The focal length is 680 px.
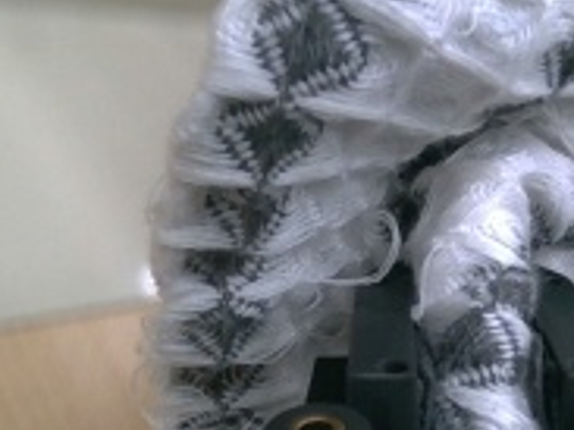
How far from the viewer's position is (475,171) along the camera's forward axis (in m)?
0.09

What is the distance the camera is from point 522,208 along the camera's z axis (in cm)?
8.8

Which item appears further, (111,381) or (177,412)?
(111,381)

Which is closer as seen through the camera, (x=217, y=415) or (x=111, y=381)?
(x=217, y=415)

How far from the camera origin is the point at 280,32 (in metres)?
0.08

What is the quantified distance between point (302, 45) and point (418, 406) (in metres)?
0.04

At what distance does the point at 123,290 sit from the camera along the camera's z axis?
15.7cm

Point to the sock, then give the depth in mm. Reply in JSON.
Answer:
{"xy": [478, 208], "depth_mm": 87}

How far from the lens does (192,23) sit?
0.21 meters

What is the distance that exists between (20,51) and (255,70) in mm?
117

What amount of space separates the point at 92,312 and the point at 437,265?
90 mm

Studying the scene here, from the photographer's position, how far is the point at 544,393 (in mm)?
78

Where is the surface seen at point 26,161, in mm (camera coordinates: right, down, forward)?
(-57, -11, 165)

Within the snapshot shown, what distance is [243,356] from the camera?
95mm

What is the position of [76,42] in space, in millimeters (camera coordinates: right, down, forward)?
(-52, -44, 189)

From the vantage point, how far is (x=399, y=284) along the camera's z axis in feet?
0.31

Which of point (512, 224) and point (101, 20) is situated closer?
point (512, 224)
